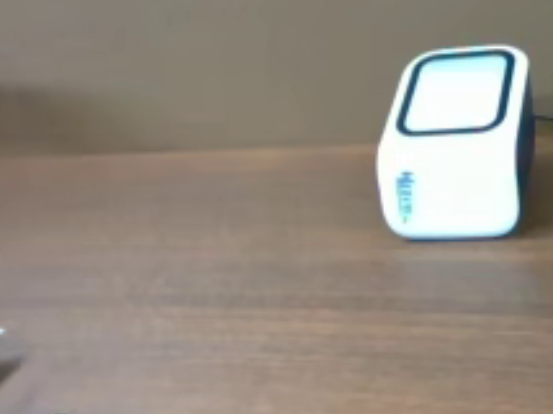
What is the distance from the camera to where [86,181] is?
786 millimetres

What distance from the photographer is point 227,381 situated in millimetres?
459

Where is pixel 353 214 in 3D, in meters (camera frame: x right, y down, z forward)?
(0.056, 0.005, 0.593)

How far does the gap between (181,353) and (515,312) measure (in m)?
0.187

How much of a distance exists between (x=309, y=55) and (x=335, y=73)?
0.025 metres

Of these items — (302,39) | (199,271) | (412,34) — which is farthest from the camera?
(302,39)

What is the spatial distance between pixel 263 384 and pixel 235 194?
254mm

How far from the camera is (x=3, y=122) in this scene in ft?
2.896

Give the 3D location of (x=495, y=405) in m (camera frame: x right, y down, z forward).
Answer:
(0.101, 0.092, 0.379)

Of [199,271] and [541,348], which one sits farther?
[199,271]

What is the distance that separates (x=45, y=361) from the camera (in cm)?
52.9

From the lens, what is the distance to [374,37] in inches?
25.86

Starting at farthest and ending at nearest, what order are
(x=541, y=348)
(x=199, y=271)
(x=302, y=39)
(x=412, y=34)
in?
(x=302, y=39) → (x=412, y=34) → (x=199, y=271) → (x=541, y=348)

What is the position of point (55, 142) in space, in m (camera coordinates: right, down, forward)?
(-0.202, -0.063, 0.866)

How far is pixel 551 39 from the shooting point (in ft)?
1.933

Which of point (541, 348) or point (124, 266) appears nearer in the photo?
point (541, 348)

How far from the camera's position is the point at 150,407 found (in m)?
0.458

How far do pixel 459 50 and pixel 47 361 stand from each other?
1.061ft

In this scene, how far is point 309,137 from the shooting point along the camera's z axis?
0.730 meters

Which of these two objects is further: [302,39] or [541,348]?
[302,39]

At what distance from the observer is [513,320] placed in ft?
1.418

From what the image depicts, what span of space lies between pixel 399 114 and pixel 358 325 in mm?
150

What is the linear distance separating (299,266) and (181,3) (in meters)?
0.285
